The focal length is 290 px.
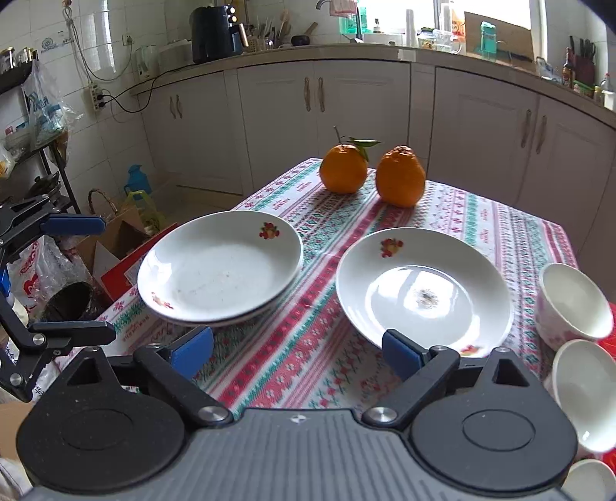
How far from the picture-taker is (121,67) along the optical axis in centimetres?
119.0

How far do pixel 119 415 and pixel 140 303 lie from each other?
28.7cm

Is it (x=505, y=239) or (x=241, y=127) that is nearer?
(x=505, y=239)

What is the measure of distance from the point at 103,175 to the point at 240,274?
1.647 meters

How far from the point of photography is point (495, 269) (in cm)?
25.7

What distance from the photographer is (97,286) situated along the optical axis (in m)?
0.823

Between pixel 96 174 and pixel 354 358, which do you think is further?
pixel 96 174

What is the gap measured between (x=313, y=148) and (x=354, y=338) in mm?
1053

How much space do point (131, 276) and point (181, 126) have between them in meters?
1.057

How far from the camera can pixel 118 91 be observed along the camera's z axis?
4.098ft

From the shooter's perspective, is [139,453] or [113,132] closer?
[139,453]

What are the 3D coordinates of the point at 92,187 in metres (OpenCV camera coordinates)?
(-1.230, -0.462, 1.344)

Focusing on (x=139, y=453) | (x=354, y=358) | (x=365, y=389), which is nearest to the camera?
(x=139, y=453)

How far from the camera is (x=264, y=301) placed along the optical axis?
239 millimetres

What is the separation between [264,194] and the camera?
18.67 inches

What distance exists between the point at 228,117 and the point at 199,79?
273mm

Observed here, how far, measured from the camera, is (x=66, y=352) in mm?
112

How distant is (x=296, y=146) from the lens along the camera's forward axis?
117.3cm

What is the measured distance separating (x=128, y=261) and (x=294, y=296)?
0.655 meters

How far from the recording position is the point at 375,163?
3.451ft

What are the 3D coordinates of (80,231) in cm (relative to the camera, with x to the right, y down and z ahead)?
(-17.7, -2.7, 18.2)

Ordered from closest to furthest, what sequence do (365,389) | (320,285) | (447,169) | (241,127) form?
1. (365,389)
2. (320,285)
3. (447,169)
4. (241,127)

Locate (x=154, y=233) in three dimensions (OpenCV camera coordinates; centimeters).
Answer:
(-65.6, -14.3, 118.6)
